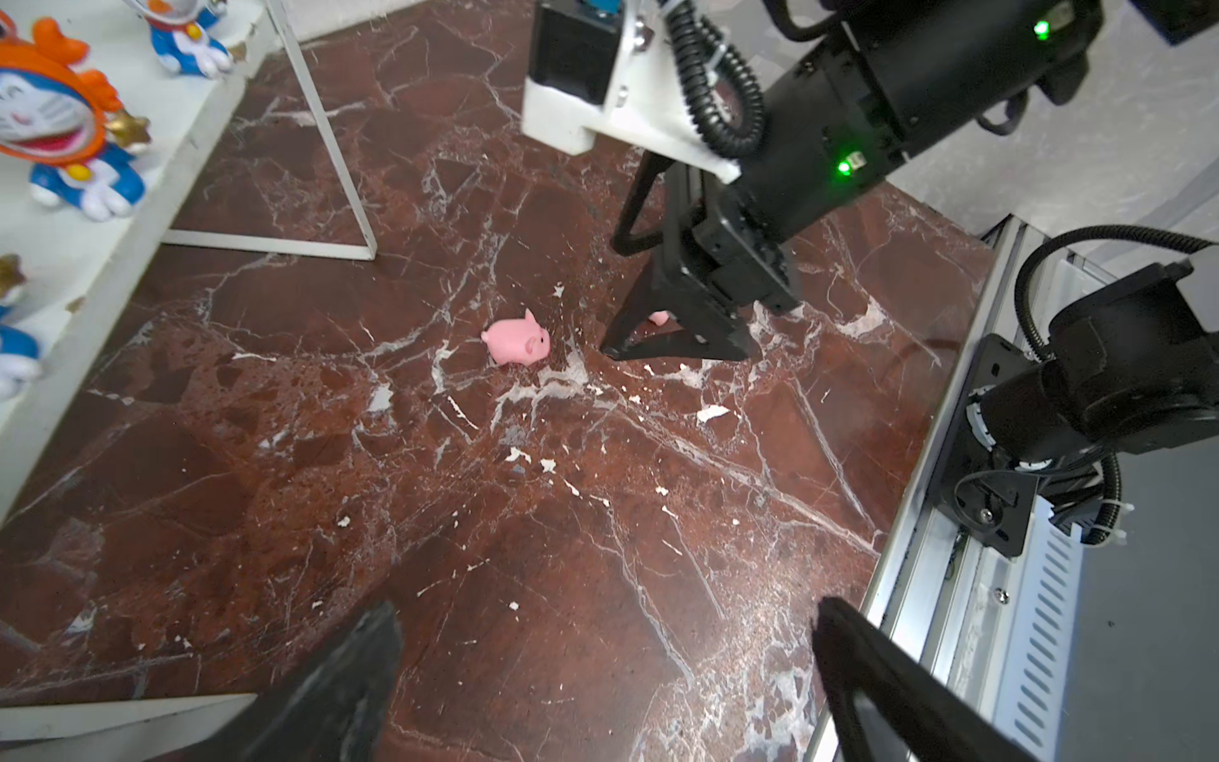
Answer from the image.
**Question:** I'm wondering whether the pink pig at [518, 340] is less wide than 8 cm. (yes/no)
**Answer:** yes

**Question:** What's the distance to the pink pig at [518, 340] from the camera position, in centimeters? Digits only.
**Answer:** 31.1

